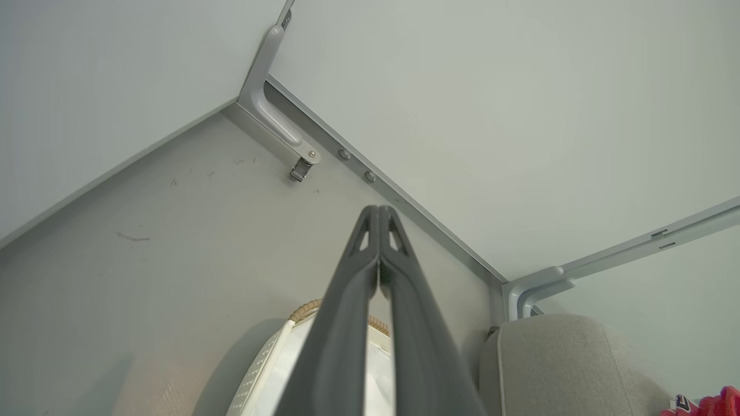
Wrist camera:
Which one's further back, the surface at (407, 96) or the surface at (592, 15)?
The surface at (407, 96).

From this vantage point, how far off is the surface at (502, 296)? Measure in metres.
Approx. 0.980 meters.

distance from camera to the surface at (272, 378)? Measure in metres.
Approx. 0.366 meters.

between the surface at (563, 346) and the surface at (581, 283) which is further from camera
The surface at (581, 283).

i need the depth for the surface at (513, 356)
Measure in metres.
Approx. 0.599 meters.

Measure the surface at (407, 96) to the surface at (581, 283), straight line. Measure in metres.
Approx. 0.761 meters.

